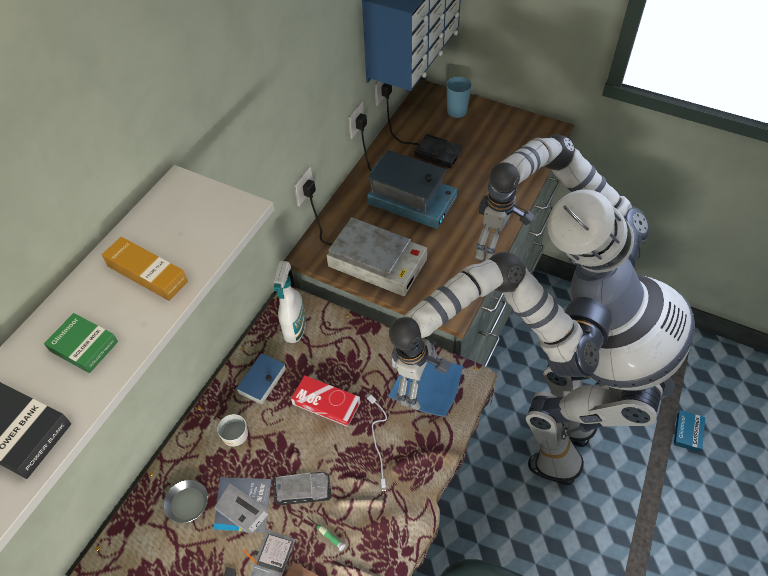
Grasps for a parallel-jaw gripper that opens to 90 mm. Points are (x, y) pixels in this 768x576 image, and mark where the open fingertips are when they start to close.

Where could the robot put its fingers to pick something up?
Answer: [[131, 290], [164, 257]]

